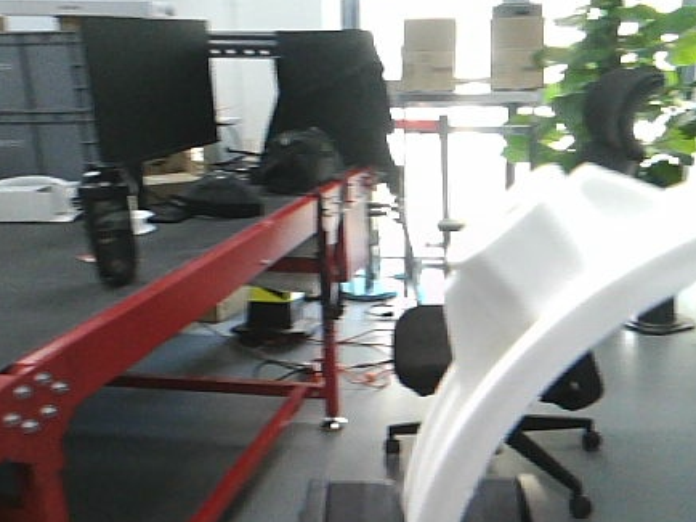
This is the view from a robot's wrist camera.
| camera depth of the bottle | 1.40 m |
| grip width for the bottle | 0.09 m |
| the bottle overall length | 0.22 m |
